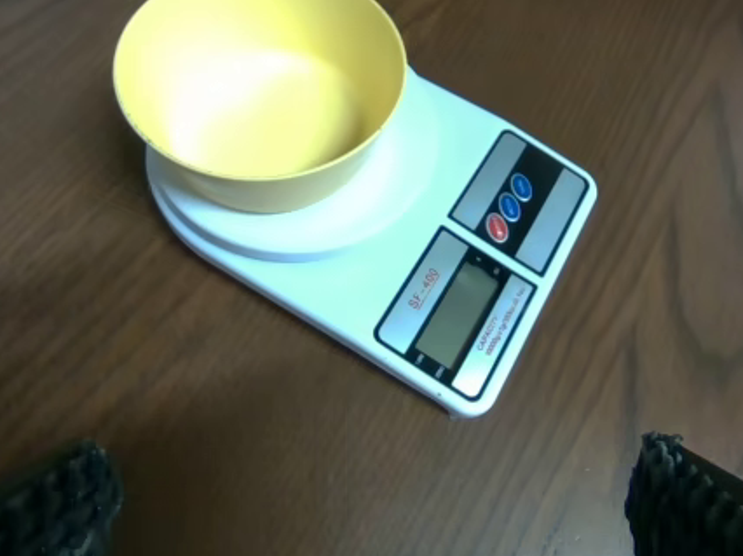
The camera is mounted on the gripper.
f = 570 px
Question: Is the display located right of the jaws in this frame? Return a boolean.
Answer: true

Question: Would you say the pale-yellow bowl at (260, 51) is to the left of my fingertips? Return a boolean.
Answer: true

Question: If the gripper's fingertips can travel only 220 millimeters, is the white scale at (415, 264) out of reach? Return a boolean.
Answer: false

Question: Starting from the display, which way in the image do you go to reach the pale-yellow bowl at (260, 51): up or down?
Answer: up

Question: Is it true that advancing the gripper 94 millimeters would make its fingertips undershoot the pale-yellow bowl at (260, 51)? Return a boolean.
Answer: true

Question: Would the fingertips overshoot the display if the gripper advanced 60 millimeters? Return a boolean.
Answer: false

